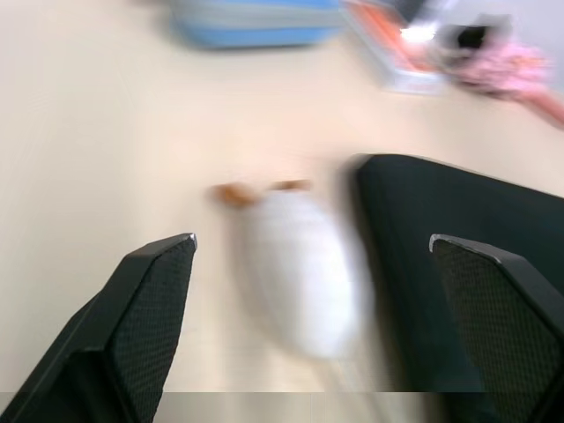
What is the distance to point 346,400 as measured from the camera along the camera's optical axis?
0.566ft

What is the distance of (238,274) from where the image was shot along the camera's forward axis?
7.56 inches

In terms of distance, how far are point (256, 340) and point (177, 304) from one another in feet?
0.321

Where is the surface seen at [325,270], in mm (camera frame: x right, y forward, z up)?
(23, 189, -32)

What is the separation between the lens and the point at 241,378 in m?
0.161

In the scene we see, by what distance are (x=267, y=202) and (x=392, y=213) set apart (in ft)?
0.303

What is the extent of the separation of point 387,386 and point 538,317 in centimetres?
14.6

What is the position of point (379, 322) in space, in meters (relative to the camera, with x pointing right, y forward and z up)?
(0.058, 0.207, -0.067)

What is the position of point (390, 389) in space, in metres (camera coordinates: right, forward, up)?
(0.058, 0.184, -0.096)

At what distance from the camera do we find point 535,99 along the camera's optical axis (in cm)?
62.9

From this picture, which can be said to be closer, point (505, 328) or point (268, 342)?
point (505, 328)

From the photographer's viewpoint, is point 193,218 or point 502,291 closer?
point 502,291

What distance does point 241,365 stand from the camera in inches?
6.47

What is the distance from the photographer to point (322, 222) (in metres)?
0.214

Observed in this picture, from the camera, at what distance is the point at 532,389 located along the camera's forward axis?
0.062 meters

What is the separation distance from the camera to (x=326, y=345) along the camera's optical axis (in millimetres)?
182

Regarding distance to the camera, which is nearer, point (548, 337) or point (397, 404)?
point (548, 337)

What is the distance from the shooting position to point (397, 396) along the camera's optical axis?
183mm

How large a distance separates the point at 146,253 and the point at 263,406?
0.114 metres

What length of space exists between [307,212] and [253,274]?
5.1 centimetres

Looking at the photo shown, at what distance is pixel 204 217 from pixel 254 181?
0.164 ft
